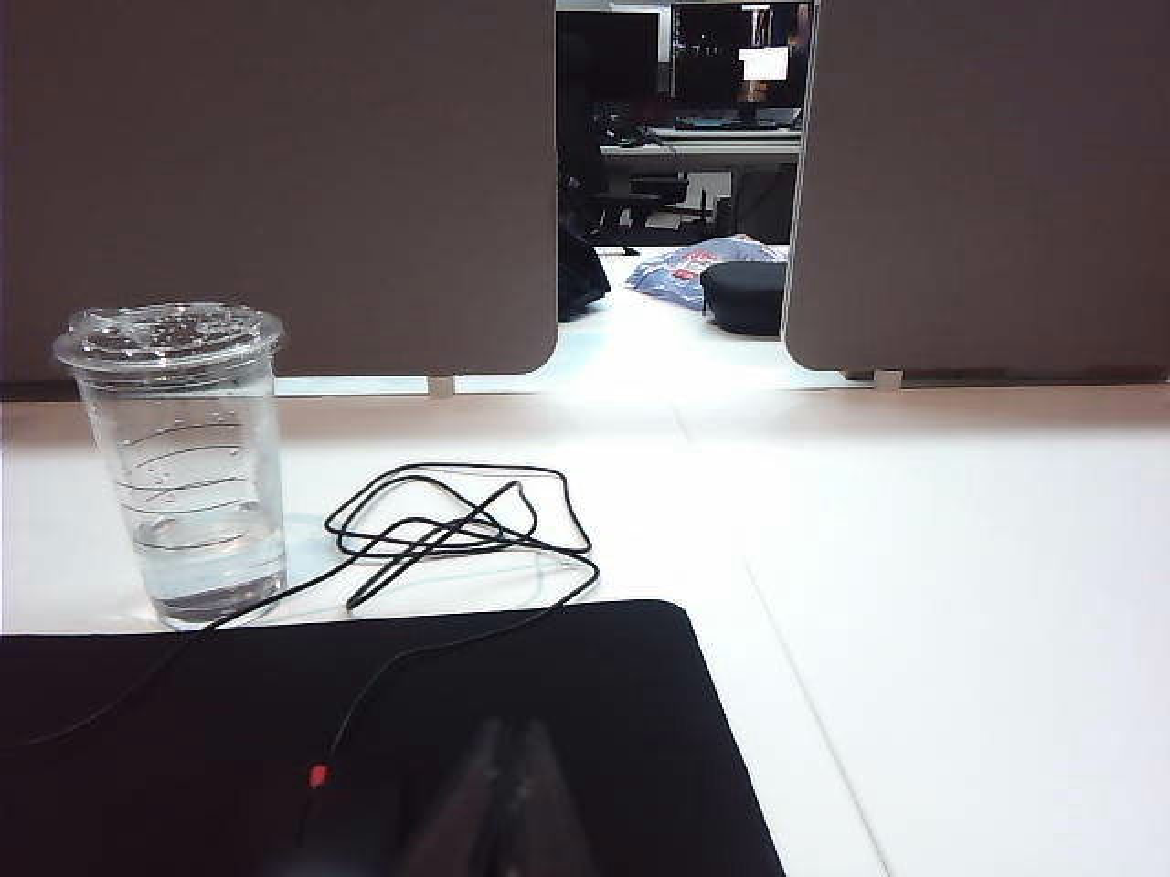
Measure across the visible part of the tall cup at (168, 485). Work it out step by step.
Actual size ≈ 15.7 cm
Opposite edges: (167, 306), (170, 623)
Size in pixels = √((170 − 167)² + (623 − 306)²) = 317 px
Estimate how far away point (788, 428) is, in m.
0.677
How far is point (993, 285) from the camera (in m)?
0.718
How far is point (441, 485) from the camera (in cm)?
57.2
